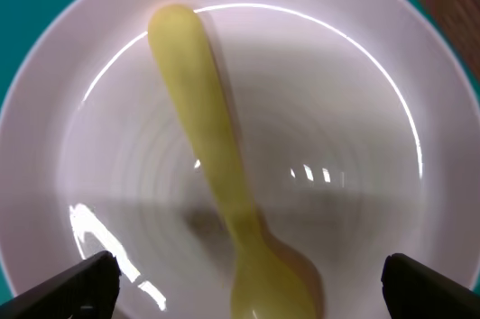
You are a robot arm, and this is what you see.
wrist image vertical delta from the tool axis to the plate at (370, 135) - up by 3.0 centimeters
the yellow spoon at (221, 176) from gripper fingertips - 4.5 centimeters
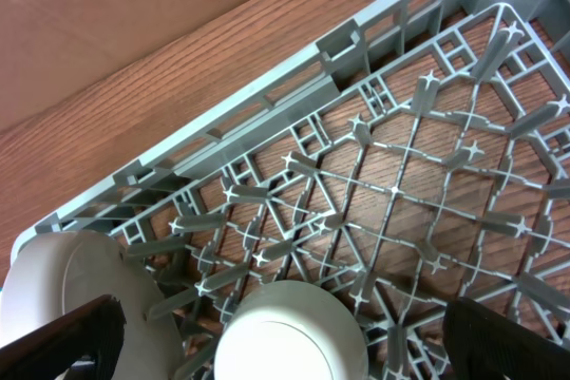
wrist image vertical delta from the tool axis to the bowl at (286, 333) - down by 11.3 centimeters
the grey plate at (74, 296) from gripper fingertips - 17.0 centimeters
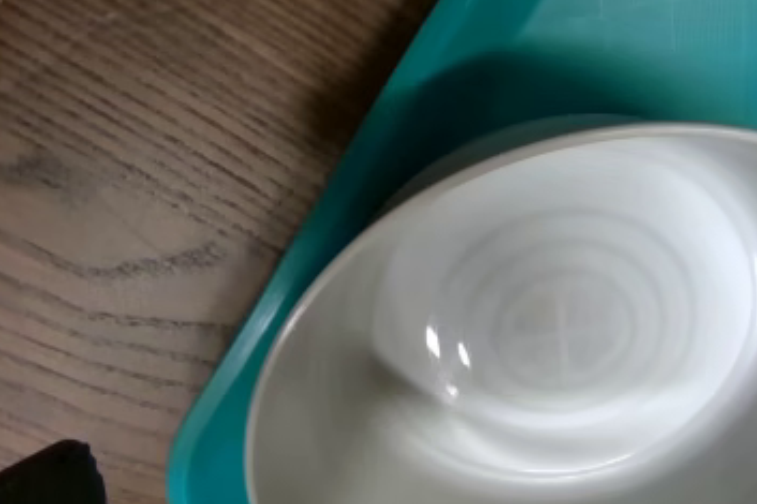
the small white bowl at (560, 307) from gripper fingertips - 6.5 centimeters
